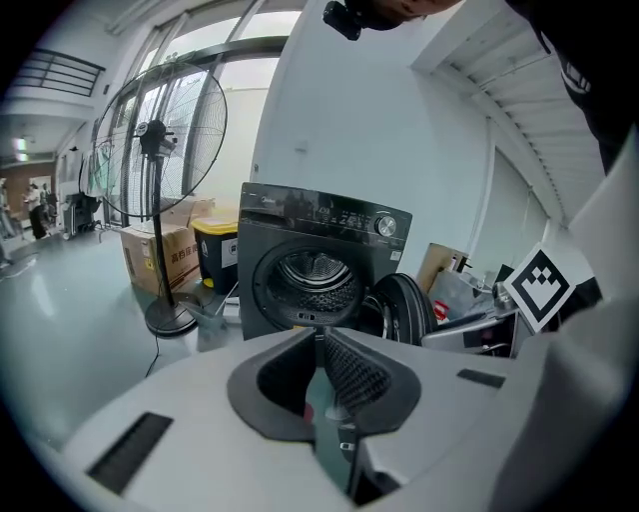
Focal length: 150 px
distance camera to the surface at (199, 177):
1.41 metres
the surface at (438, 258) to the surface at (255, 198) straight line:
1.70 metres
the surface at (438, 258) distance to camera:
1.33 metres
the surface at (421, 126) range from camera:
0.97 metres
the surface at (238, 196) depth:
1.49 metres
nearer the camera, the surface at (447, 259) or the surface at (255, 198):
the surface at (255, 198)
the surface at (301, 152) distance from lens:
1.08 metres
